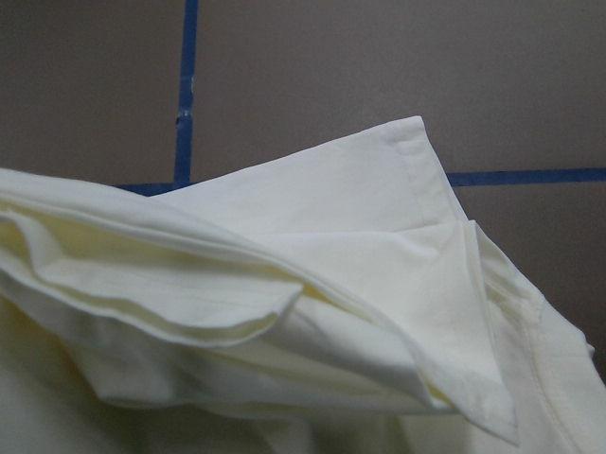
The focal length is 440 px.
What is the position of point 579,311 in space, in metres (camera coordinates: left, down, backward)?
(-0.155, 0.048, -0.245)

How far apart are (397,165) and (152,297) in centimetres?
17.7

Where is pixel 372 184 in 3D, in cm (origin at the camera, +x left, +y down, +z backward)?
(-4.2, -2.5, -27.1)

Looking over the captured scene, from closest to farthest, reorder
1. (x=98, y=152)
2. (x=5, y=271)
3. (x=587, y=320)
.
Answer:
(x=5, y=271)
(x=587, y=320)
(x=98, y=152)

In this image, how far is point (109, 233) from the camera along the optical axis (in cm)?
16.4

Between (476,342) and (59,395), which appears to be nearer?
(59,395)

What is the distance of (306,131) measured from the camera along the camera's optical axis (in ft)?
0.97

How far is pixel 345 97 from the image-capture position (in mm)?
310

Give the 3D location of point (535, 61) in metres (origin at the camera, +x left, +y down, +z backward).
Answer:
(-0.177, -0.126, -0.335)

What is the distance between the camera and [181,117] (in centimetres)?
29.6

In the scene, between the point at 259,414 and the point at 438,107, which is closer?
the point at 259,414

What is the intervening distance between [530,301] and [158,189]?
0.22m

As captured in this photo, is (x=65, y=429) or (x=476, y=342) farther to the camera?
(x=476, y=342)

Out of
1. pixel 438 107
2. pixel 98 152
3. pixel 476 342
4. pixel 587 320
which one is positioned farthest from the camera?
pixel 438 107

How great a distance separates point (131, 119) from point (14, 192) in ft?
0.47

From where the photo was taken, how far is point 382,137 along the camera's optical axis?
0.943 feet

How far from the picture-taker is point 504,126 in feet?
1.00

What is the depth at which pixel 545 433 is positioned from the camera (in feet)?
0.69

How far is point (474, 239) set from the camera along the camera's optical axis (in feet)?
0.82

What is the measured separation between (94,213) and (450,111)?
24.4 cm

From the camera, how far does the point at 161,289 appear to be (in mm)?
163

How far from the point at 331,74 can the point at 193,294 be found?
0.713 ft

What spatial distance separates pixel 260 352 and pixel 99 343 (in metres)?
0.06
